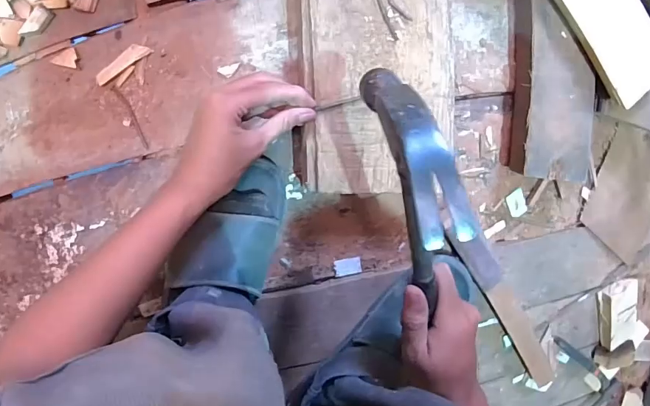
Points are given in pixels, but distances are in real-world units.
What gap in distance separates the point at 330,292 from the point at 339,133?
0.195m

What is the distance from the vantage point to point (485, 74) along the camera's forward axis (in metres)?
0.474

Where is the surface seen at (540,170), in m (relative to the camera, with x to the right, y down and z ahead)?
(0.235, -0.041, 0.454)

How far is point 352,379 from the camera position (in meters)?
0.399

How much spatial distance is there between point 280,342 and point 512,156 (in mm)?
350

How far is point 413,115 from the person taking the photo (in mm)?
228

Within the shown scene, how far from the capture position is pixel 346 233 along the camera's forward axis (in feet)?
1.636

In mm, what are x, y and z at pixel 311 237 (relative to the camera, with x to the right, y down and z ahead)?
(-14, 38, 496)

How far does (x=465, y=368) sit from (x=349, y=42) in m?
0.298

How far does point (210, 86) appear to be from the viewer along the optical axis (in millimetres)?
434

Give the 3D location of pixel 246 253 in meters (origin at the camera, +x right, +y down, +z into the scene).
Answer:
(-0.076, 0.049, 0.431)

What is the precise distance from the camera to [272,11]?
1.400 ft

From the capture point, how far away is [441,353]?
13.41 inches

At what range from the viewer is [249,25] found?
427 mm

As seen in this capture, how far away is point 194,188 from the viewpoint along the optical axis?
13.66 inches

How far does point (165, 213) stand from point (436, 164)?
21.2cm
